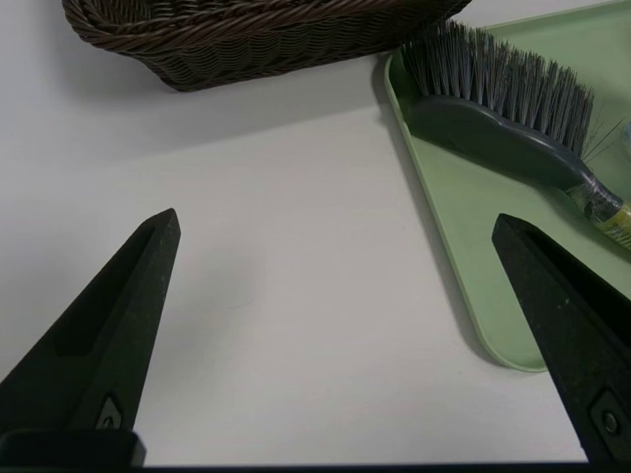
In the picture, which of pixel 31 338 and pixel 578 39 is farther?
pixel 578 39

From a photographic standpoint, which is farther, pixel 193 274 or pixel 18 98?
pixel 18 98

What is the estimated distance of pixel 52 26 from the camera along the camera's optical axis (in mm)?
354

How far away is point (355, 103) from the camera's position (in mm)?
344

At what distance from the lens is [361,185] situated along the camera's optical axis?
0.322 meters

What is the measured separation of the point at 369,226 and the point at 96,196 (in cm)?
20.3

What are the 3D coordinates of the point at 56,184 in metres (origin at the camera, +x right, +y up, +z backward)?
(-0.194, 0.039, -0.310)

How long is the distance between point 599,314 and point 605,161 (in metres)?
0.311

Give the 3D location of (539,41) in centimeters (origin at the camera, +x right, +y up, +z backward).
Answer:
(19.4, 16.9, -37.0)

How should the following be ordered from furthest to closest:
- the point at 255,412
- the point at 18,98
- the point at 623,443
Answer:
the point at 18,98 → the point at 255,412 → the point at 623,443

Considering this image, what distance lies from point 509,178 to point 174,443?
0.990ft

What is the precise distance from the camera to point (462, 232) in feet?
1.023

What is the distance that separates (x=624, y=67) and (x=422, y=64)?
19.4 centimetres

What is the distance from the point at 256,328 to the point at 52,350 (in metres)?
0.217

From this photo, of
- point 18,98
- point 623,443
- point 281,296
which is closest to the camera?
point 623,443

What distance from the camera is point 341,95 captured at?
345 millimetres

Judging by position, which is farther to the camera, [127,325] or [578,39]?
[578,39]

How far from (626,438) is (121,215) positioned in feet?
1.008

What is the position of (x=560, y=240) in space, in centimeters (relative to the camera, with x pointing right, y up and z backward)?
(18.0, -0.3, -31.5)

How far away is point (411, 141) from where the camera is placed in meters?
0.322

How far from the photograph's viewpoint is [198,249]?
300 mm

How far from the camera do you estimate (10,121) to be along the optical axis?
0.324 m

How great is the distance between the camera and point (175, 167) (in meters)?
0.319
